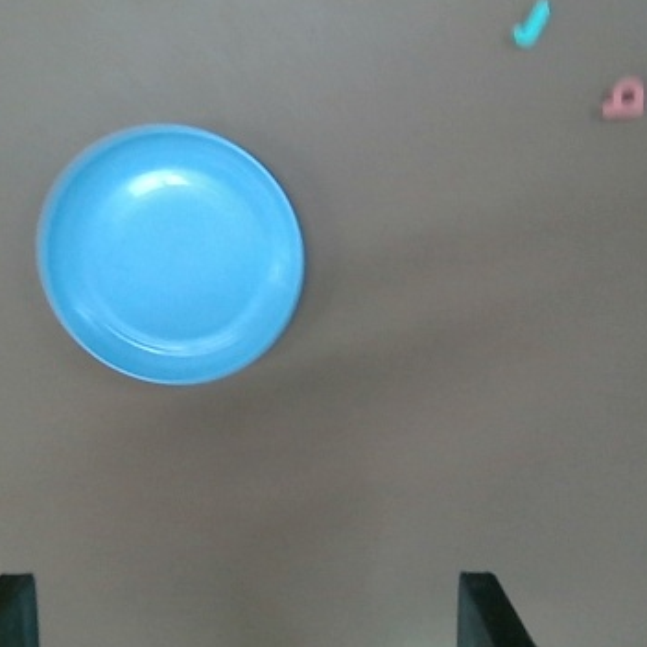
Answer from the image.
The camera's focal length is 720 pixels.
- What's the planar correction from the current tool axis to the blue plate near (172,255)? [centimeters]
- Left: 8.6 centimeters, then up: 7.6 centimeters
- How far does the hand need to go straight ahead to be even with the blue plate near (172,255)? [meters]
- 0.400 meters
